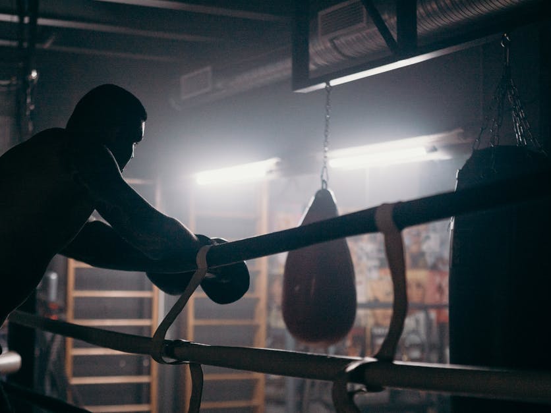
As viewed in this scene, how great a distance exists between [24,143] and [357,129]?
10.2 feet

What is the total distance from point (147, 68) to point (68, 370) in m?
3.23

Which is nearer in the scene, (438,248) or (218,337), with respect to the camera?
(218,337)

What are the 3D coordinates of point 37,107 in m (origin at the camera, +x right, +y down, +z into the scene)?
(-2.44, -1.01, 6.79)

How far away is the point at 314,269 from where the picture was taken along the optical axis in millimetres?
3360

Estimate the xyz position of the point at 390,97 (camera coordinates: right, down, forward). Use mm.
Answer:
(749, -713, 4368)

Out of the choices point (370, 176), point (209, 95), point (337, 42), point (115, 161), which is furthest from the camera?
point (370, 176)

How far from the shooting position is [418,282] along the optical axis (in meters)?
8.56

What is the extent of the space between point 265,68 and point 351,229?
14.8 feet

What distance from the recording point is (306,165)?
206 inches

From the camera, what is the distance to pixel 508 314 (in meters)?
1.64

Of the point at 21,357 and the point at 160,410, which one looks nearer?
the point at 21,357

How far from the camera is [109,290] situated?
7.05 metres

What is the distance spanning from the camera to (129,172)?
7289 millimetres

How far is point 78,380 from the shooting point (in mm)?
6631

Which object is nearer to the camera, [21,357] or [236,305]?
[21,357]

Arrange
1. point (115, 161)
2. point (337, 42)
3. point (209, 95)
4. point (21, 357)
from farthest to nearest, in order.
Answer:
point (209, 95) → point (337, 42) → point (21, 357) → point (115, 161)

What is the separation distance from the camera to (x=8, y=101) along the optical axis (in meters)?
6.81

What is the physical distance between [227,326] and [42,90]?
3150 millimetres

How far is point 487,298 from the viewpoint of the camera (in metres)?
1.72

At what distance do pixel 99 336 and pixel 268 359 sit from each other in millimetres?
496

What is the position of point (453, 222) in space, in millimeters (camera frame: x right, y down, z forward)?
(517, 48, 1956)

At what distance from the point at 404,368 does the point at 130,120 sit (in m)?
1.30
